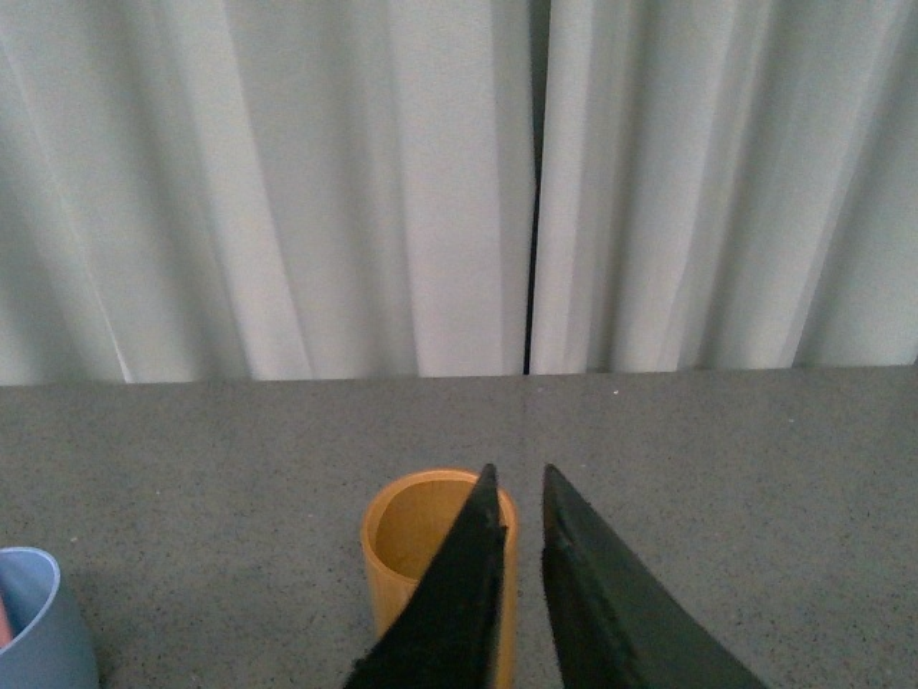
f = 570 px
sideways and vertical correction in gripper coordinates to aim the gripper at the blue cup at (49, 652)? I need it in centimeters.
21.0 centimeters to the left and 19.7 centimeters down
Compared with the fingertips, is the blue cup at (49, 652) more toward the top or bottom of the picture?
Bottom
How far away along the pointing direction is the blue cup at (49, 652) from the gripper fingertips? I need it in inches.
Roughly 3.6 inches
